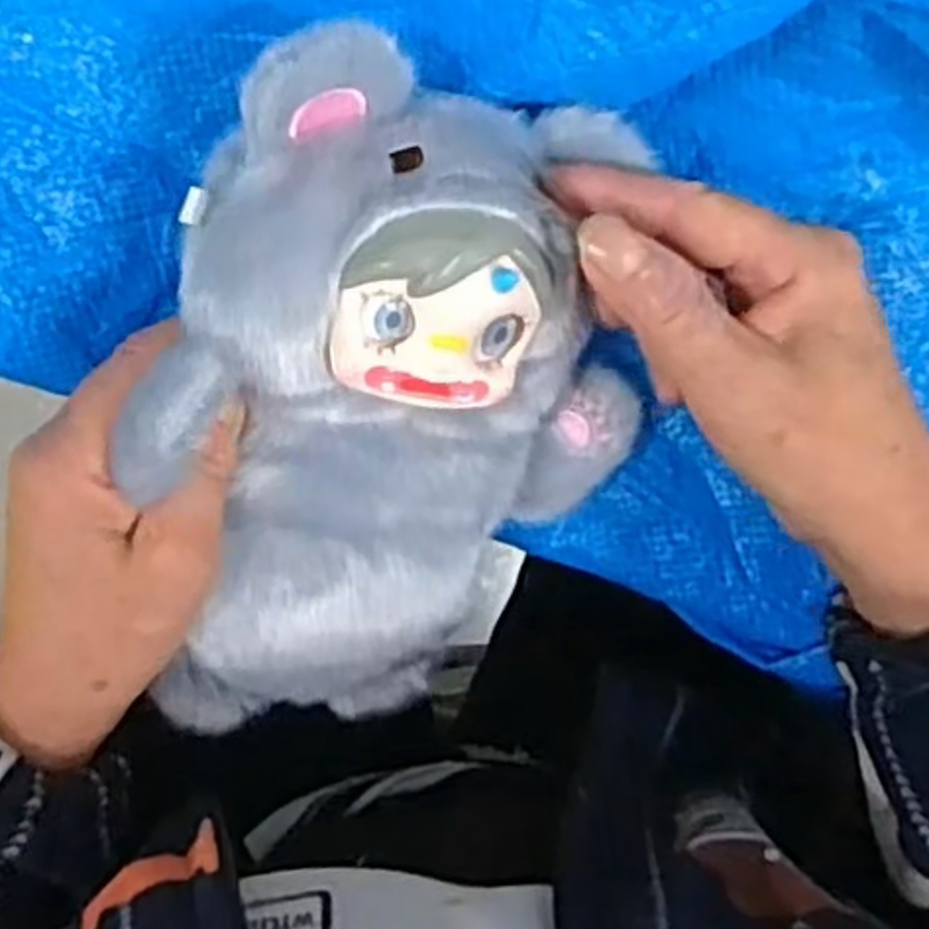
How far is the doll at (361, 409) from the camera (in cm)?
34.1
